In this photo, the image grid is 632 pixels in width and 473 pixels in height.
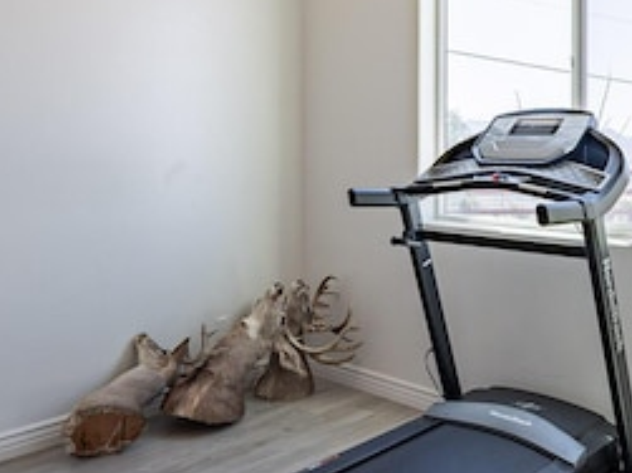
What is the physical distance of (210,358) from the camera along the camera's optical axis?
354cm

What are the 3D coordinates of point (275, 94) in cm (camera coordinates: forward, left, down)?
(398, 22, -79)

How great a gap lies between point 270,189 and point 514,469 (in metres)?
2.10

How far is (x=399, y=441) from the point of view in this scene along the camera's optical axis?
2.66m

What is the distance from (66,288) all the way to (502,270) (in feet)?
6.18

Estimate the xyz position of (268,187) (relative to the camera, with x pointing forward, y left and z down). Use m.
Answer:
(4.00, 0.25, -0.28)

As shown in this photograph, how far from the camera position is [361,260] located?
3.84 metres

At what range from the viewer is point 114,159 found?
3380 millimetres

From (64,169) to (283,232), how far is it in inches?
50.8

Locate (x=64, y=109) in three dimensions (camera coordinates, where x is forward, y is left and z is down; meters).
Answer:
(3.19, 1.08, -0.56)

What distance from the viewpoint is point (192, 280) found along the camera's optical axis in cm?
374

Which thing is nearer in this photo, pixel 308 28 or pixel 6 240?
pixel 6 240

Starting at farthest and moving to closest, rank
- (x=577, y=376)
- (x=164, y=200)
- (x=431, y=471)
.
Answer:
(x=164, y=200) → (x=577, y=376) → (x=431, y=471)

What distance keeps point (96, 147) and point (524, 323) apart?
6.62 feet

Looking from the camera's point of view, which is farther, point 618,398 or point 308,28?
point 308,28

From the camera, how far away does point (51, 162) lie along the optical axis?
318 centimetres

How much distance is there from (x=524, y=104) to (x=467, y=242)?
85 cm

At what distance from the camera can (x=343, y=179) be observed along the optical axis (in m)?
3.89

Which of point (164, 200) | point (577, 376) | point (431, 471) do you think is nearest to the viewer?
point (431, 471)

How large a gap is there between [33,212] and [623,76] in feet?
8.16

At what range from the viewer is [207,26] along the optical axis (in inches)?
143

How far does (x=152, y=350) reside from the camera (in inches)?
139
